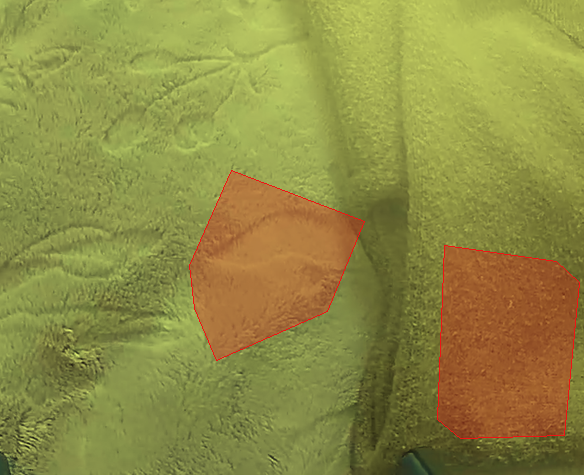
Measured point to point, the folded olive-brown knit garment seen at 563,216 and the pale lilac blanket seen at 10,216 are 7.2 inches apart.
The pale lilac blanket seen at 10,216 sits 4.7 inches from the camera.
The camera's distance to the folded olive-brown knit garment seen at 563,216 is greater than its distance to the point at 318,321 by 1.0 inches.
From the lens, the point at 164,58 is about 5.9 inches away.
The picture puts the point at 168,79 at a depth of 5.8 inches.
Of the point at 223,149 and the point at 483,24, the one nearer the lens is the point at 223,149.
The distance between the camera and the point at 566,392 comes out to 5.9 inches.
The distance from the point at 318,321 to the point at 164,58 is 3.8 inches.
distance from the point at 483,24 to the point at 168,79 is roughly 5.6 inches
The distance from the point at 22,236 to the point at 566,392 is 7.3 inches.
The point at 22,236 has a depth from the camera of 4.7 inches.
